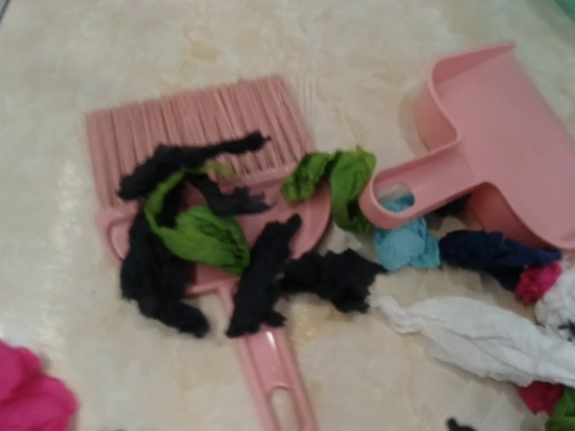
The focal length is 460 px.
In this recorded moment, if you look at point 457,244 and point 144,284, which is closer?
point 144,284

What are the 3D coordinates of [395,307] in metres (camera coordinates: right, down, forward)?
(0.055, 0.045, 0.219)

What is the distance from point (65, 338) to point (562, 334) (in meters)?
0.237

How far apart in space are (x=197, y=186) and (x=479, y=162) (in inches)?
6.86

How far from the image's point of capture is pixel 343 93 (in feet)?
0.904

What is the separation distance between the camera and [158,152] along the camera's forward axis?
0.672 ft

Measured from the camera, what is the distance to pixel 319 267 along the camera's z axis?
0.658 feet

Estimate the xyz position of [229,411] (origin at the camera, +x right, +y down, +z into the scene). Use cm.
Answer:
(-2.4, 8.8, 19.5)

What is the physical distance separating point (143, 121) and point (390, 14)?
0.635 ft

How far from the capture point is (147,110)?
25.0 centimetres

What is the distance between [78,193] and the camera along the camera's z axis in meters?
0.226

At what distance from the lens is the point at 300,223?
9.00 inches

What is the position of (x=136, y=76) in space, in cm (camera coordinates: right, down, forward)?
(-8.7, -8.3, 26.0)

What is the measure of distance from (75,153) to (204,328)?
12.0 cm

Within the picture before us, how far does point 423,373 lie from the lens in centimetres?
21.4

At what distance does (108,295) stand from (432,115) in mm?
197

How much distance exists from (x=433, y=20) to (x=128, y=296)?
0.938 feet

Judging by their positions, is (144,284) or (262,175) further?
(262,175)

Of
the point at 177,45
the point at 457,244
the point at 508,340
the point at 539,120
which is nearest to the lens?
the point at 508,340

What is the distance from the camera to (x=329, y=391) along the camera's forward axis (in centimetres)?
20.5

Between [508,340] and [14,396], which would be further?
[508,340]

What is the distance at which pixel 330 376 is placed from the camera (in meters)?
0.208

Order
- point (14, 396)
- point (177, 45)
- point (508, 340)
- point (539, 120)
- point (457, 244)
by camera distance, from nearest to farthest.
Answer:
point (14, 396) < point (508, 340) < point (457, 244) < point (177, 45) < point (539, 120)
